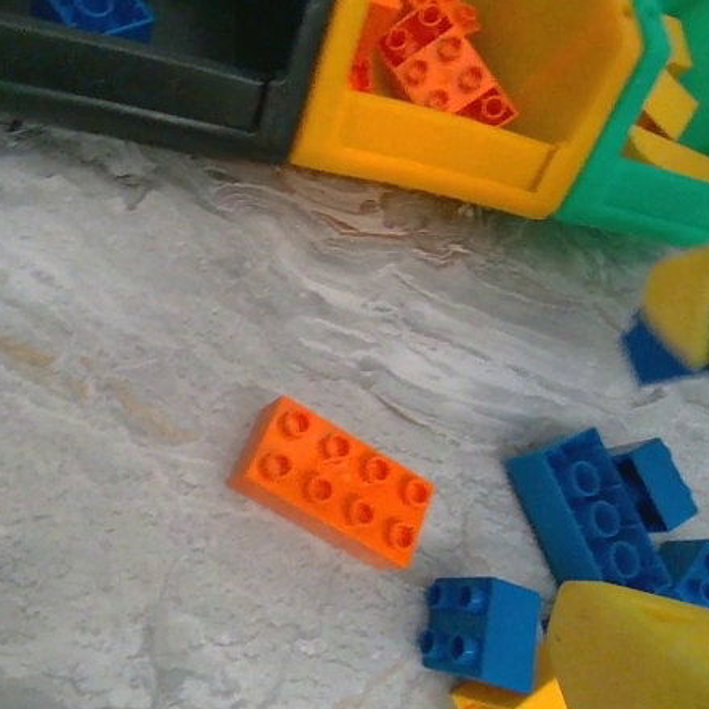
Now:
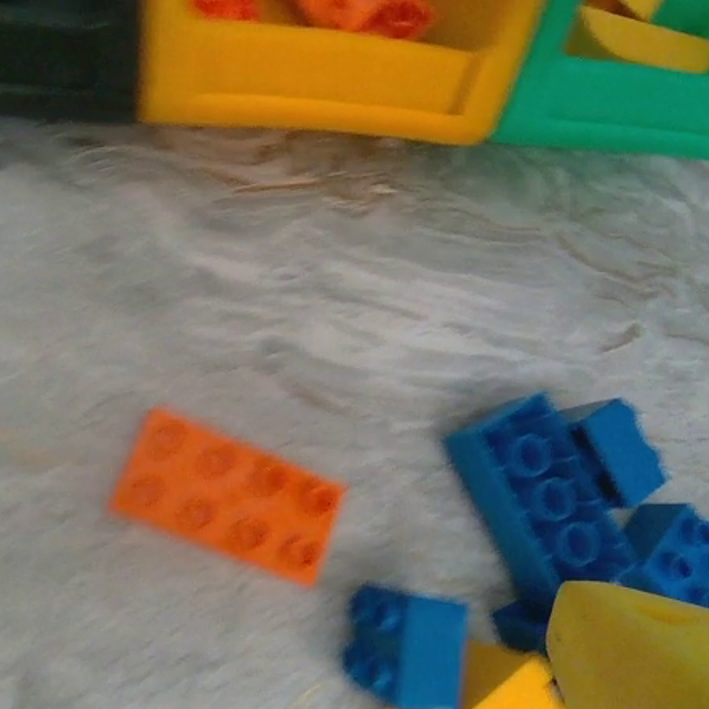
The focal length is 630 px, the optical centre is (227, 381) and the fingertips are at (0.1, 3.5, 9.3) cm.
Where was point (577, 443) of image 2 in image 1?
[622, 474]
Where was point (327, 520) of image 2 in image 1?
[422, 511]
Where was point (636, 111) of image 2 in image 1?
[670, 208]
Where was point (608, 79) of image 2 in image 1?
[651, 179]
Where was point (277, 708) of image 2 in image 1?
[363, 681]
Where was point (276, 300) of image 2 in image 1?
[372, 327]
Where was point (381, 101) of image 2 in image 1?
[476, 173]
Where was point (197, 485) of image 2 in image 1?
[320, 464]
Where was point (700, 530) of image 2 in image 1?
out of view
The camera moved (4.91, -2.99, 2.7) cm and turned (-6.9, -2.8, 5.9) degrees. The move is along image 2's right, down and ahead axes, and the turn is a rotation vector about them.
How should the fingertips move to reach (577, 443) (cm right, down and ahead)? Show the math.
In image 1: (622, 474)
Lens distortion: small
With the camera's turn undone = (622, 474) rotated by (6.9, 2.8, -5.9) degrees = (667, 356)
Disparity in x = 667 - 577 = 90 px
Pixels from centre = 667 - 227 = 440 px
Depth = (focal length × move right - pixels from centre × move ahead) / disparity = (630 × 4.91 - 440 × 2.7) / 90 = (3093.3 - 1188) / 90 = 1905.3 / 90 = 21.2 cm
Right of the camera ≈ 12.0 cm
Down from the camera ≈ 2.1 cm
Offset = (right, down, depth) - fingertips = (12.0, 2.1, 21.2) - (0.1, 3.5, 9.3) = (11.9, -1.4, 11.9) cm
Between the fingers? no
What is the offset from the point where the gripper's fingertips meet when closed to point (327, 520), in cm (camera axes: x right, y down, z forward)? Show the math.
In image 1: (422, 511)
Lens distortion: small
With the camera's turn undone = (422, 511) rotated by (6.9, 2.8, -5.9) degrees = (461, 413)
Disparity in x = 461 - 327 = 134 px
Pixels from centre = 461 - 227 = 234 px
Depth = (focal length × move right - pixels from centre × move ahead) / disparity = (630 × 4.91 - 234 × 2.7) / 134 = (3093.3 - 631.8) / 134 = 2461.5 / 134 = 18.4 cm
Right of the camera = (x - centre x) × depth / focal length = (327 - 227) × 18.4 / 630 = 2.9 cm
Down from the camera = (y - centre y) × depth / focal length = (520 - 381) × 18.4 / 630 = 4.1 cm
Offset = (right, down, depth) - fingertips = (2.9, 4.1, 18.4) - (0.1, 3.5, 9.3) = (2.8, 0.6, 9.1) cm
Between the fingers? no
